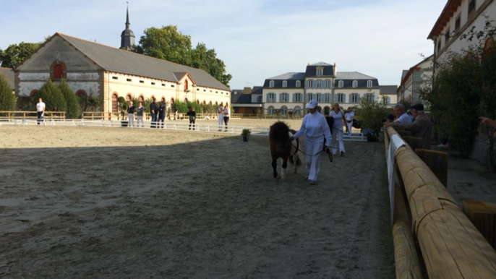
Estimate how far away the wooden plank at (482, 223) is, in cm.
185.6
